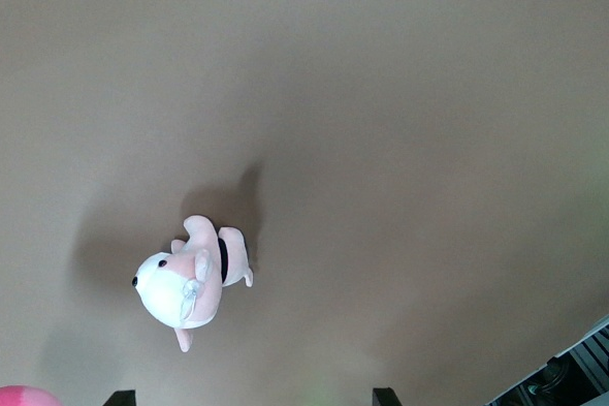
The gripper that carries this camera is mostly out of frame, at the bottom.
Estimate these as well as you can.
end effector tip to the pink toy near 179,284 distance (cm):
35
